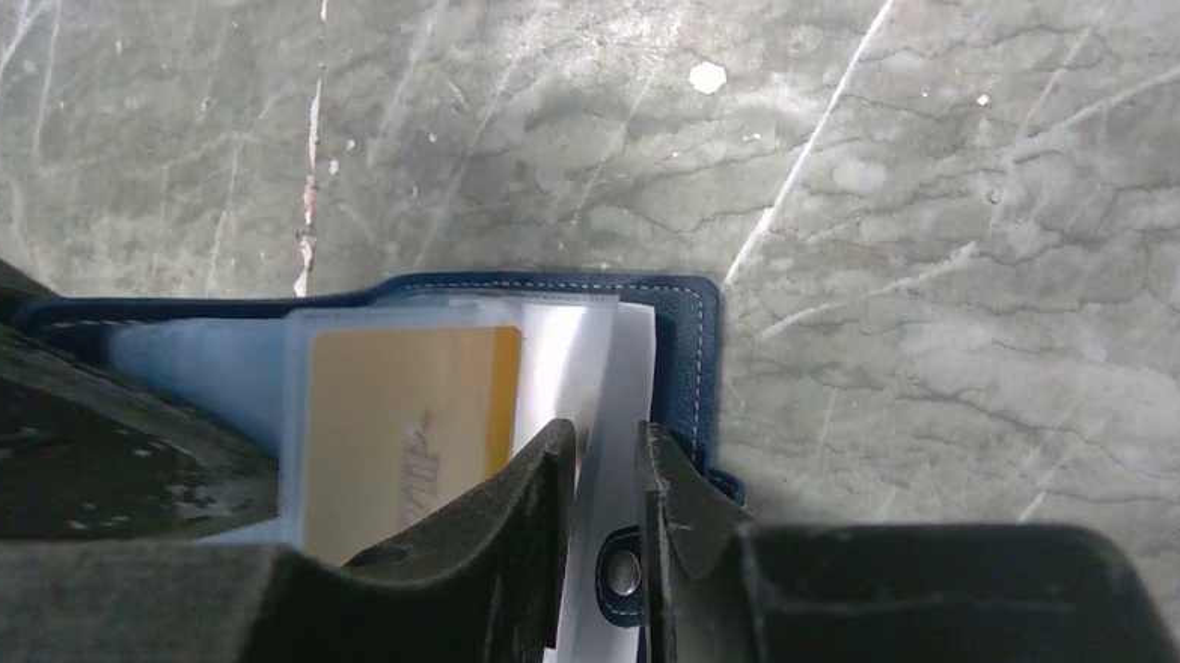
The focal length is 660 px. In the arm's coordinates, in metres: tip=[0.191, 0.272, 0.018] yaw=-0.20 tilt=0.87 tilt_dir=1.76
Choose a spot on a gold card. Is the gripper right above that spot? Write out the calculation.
Gold card: pixel (412, 388)
Going straight down, the gripper lands at: (606, 439)
Error right in the picture: about -0.026 m
Error up in the picture: about 0.014 m
Picture right, in the arm's axes = (cos(yaw), sin(yaw)) = (cos(-0.20), sin(-0.20)) = (0.980, -0.199)
Picture up, in the arm's axes = (-sin(yaw), cos(yaw)) = (0.199, 0.980)
Move = error right * picture right + error up * picture up = -0.026 * (0.980, -0.199) + 0.014 * (0.199, 0.980) = (-0.023, 0.019) m
Target = tip + move = (0.191, 0.272) + (-0.023, 0.019) = (0.168, 0.291) m
Length of the move = sqrt((-0.023)^2 + 0.019^2) = 0.030 m
Lined up (within 0.02 m)? 0.030 >= 0.02, so no
